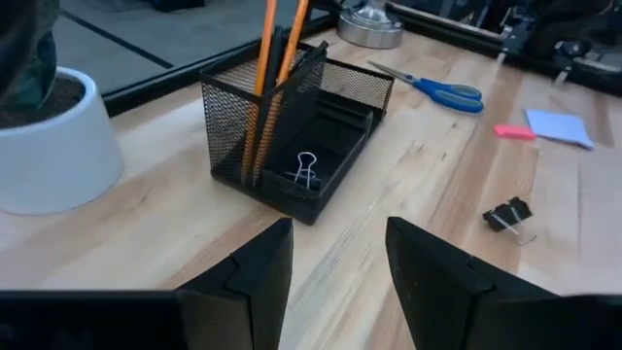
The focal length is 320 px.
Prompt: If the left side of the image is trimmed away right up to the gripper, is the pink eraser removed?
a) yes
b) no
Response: b)

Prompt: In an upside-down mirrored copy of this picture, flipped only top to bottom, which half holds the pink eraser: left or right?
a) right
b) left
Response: a)

